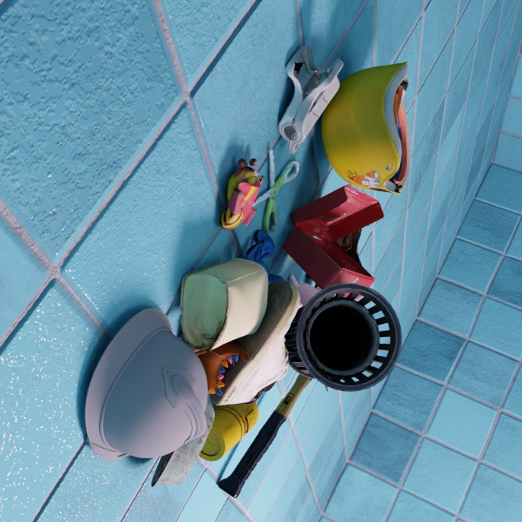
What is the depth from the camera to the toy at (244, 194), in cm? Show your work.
Edge pixels: (243, 159), (229, 229)
True size across the view: about 9.8 cm
Size in the image = sqrt((243 - 229)^2 + (229 - 159)^2) = 71 px
Focal length: about 700 px
Depth = focal length * true size / size in the image = 700 * 9.8 / 71 = 96.6 cm
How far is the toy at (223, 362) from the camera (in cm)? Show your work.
Edge pixels: (205, 372), (249, 358)
True size across the view: about 7.0 cm
Size in the image = sqrt((249 - 205)^2 + (372 - 358)^2) = 46 px
Depth = focal length * true size / size in the image = 700 * 7.0 / 46 = 106.5 cm
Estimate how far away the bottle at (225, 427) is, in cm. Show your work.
Edge pixels: (255, 402), (201, 458)
True size across the view: about 13.8 cm
Size in the image = sqrt((255 - 201)^2 + (458 - 402)^2) = 78 px
Depth = focal length * true size / size in the image = 700 * 13.8 / 78 = 123.8 cm
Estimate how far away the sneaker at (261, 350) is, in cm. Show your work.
Edge pixels: (285, 281), (239, 403)
True size across the view: about 20.2 cm
Size in the image = sqrt((285 - 239)^2 + (403 - 281)^2) = 130 px
Depth = focal length * true size / size in the image = 700 * 20.2 / 130 = 108.8 cm
